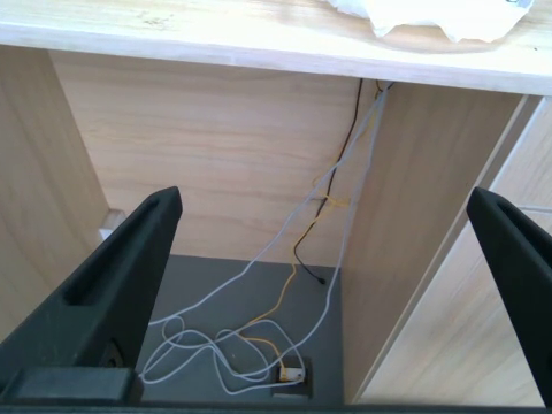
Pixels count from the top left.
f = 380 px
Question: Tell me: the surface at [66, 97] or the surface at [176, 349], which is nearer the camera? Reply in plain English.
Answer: Between the surface at [66, 97] and the surface at [176, 349], the one that comes first in depth is the surface at [66, 97].

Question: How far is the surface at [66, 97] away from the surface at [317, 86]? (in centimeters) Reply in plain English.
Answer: The real-world distance between the surface at [66, 97] and the surface at [317, 86] is approximately 59.2 centimetres.

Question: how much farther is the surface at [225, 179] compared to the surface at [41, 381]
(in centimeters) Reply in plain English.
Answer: The offset in depth of the surface at [225, 179] relative to the surface at [41, 381] is 100.7 centimetres.

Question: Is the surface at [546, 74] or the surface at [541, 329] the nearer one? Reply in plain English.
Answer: Between the surface at [546, 74] and the surface at [541, 329], the lens is nearest to the surface at [541, 329].

